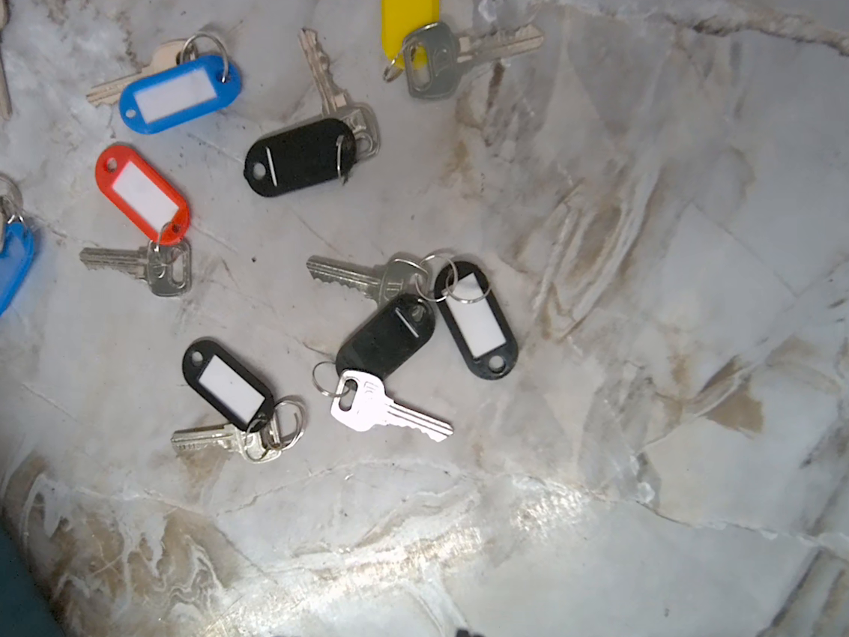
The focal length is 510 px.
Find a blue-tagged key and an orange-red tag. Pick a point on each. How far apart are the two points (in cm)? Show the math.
Blue-tagged key: at (192, 89), depth: about 20.1 cm
Orange-red tag: at (137, 189), depth: about 21.6 cm
Difference in the image plane: about 4.3 cm
Depth difference = 21.6 - 20.1 = 1.5 cm
Total distance = sqrt(difference in the image plane^2 + depth difference^2) = sqrt(4.3^2 + 1.5^2) = 4.6 cm
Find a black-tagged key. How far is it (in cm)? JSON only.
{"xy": [297, 158], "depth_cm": 20.5}
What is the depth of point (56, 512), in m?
0.25
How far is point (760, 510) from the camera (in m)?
0.20
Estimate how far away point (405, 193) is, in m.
0.20
